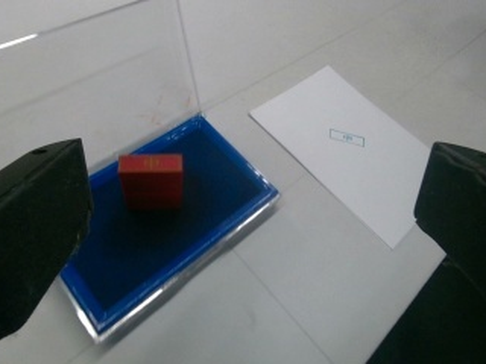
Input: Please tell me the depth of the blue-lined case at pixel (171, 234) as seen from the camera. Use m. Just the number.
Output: 0.192
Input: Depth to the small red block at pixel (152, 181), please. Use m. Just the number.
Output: 0.177
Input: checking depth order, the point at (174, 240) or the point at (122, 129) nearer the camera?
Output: point at (174, 240)
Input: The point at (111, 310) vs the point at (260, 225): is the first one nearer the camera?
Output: Yes.
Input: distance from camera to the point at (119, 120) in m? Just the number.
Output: 0.217
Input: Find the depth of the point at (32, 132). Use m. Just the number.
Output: 0.180
